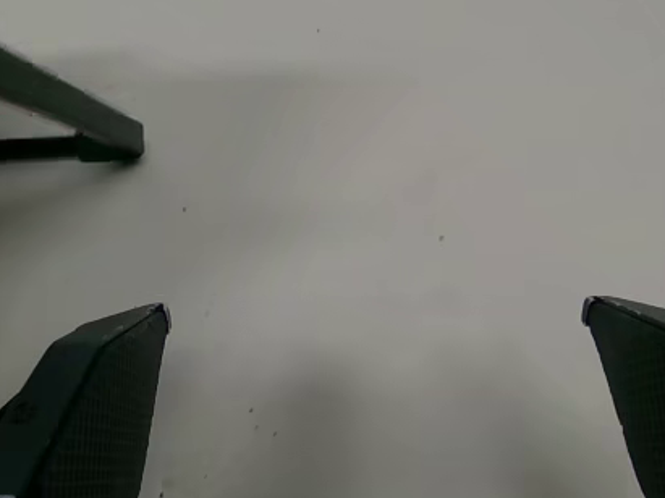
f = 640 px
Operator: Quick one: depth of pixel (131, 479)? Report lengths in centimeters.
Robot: About 8.4cm
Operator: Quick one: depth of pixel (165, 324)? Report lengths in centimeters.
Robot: About 10.0cm
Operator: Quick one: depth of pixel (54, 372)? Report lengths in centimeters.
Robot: About 7.1cm
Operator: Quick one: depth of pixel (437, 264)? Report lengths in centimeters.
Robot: About 16.1cm
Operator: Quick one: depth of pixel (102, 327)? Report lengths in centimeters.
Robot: About 8.3cm
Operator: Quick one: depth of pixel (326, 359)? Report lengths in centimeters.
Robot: About 14.3cm
